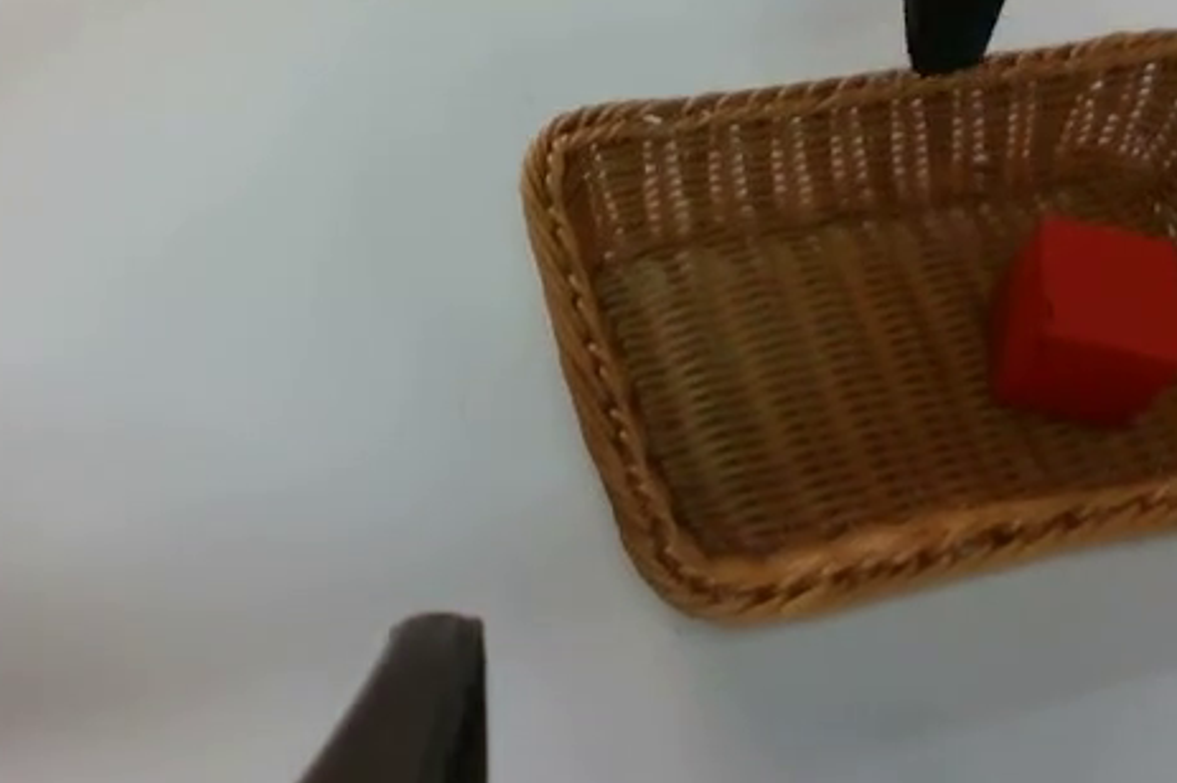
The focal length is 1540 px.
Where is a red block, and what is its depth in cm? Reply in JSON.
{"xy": [1094, 296], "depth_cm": 53.4}
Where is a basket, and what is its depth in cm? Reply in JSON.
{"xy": [771, 268], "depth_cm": 59.3}
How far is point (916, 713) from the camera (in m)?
0.515
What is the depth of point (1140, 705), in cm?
52.6
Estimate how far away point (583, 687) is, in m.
0.507
